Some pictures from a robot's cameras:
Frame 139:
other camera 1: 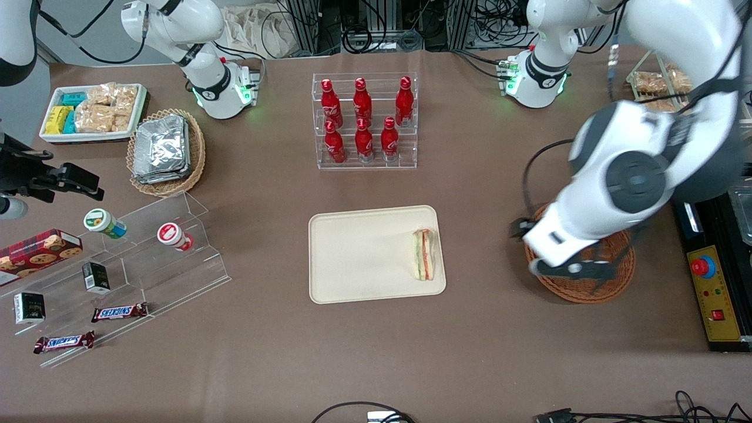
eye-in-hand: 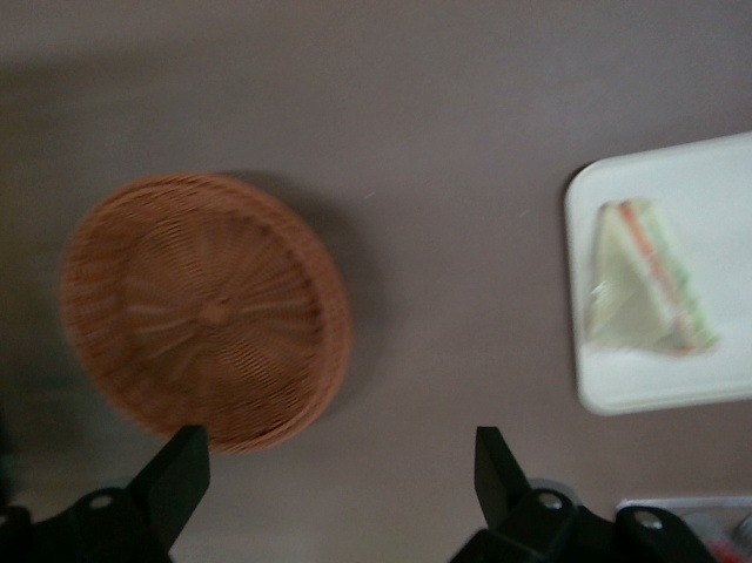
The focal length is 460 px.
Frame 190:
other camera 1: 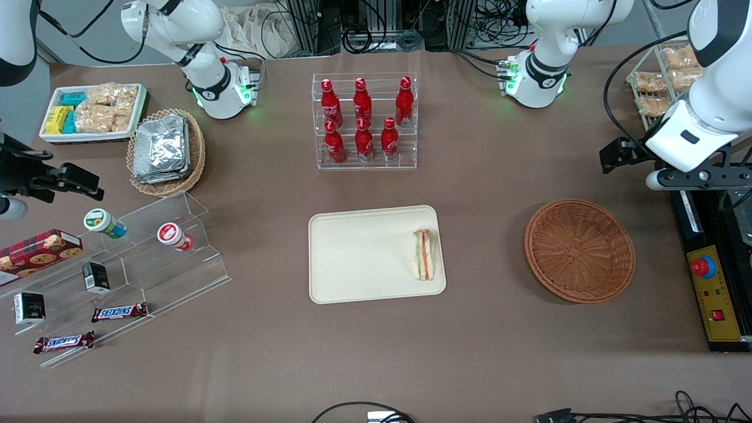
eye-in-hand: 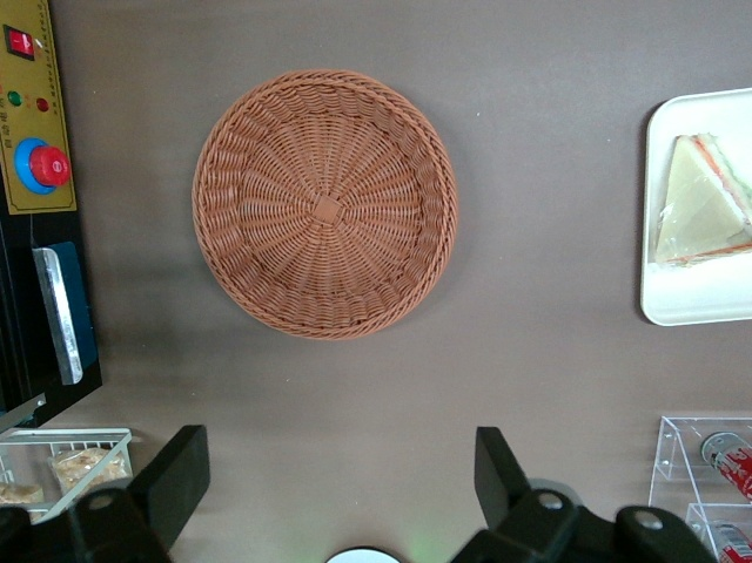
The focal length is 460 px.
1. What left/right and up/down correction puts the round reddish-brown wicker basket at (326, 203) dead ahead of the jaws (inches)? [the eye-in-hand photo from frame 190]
left by 1.9 inches, up by 3.5 inches
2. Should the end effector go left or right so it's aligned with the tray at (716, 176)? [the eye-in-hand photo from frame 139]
right
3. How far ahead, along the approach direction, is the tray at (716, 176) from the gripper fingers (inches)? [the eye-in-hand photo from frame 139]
roughly 10.7 inches
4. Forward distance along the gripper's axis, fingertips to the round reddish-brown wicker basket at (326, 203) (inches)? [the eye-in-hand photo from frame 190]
roughly 15.3 inches
